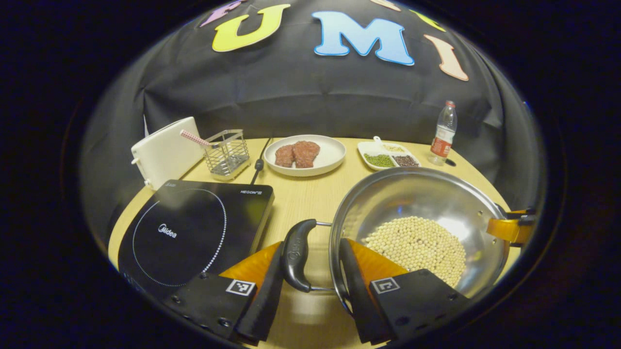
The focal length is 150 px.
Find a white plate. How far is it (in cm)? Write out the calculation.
Position in the image: (331, 156)
Edge pixels: (264, 155), (344, 155)
Size in pixels = 344 - 264 = 80 px
True size ~ 21.7 cm
Distance = focal length * true size / size in pixels = 150 * 21.7 / 80 = 40.7 cm
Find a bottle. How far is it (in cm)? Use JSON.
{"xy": [436, 160], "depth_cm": 35.5}
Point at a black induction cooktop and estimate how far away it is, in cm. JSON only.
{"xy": [195, 230], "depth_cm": 15.5}
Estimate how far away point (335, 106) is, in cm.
46.6
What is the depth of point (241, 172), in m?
0.37
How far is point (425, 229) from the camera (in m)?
0.18
